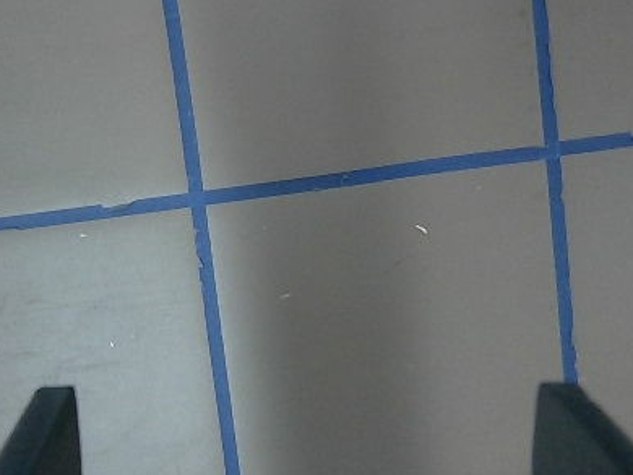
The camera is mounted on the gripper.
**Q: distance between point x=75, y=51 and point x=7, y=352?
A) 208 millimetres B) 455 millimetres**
A) 208 millimetres

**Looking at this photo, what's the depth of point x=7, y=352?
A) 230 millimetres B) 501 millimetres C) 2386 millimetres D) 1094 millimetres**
B) 501 millimetres

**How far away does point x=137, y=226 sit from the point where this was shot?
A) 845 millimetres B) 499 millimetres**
B) 499 millimetres

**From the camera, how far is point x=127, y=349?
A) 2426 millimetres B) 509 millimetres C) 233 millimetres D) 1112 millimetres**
B) 509 millimetres

